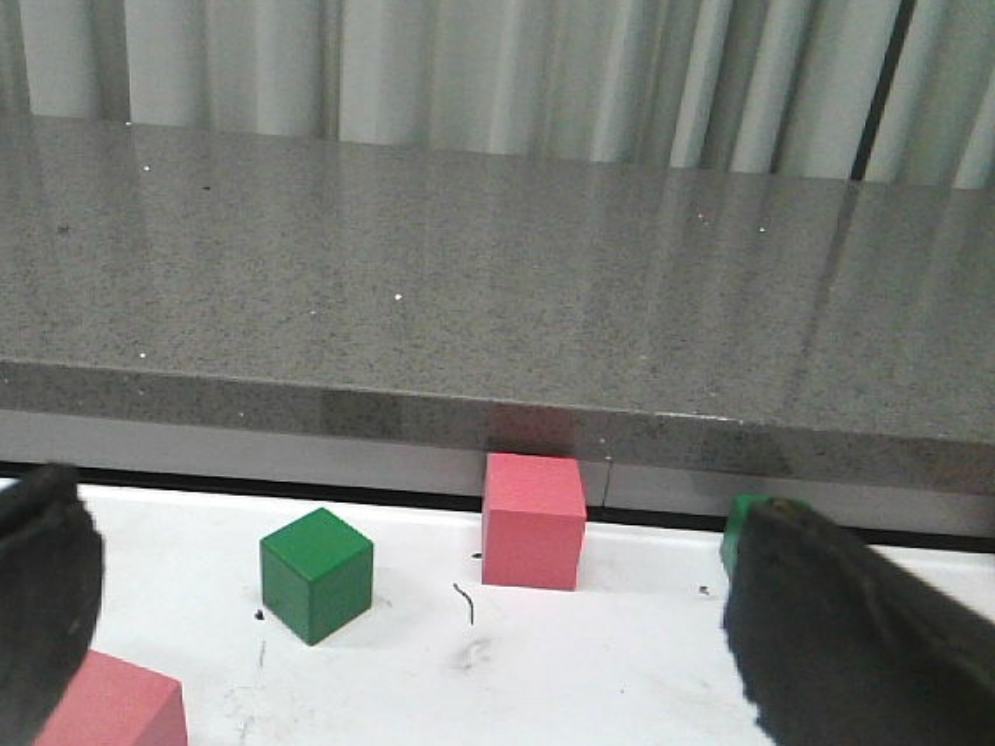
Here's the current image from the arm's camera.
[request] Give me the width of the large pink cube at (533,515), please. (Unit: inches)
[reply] Approximately 2.4 in
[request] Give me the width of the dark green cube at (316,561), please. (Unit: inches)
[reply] Approximately 2.8 in
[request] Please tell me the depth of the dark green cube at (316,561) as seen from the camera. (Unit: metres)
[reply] Approximately 0.480 m
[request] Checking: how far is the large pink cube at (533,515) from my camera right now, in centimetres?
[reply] Approximately 51.4 cm
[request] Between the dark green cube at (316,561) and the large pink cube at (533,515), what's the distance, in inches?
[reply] Approximately 5.2 in
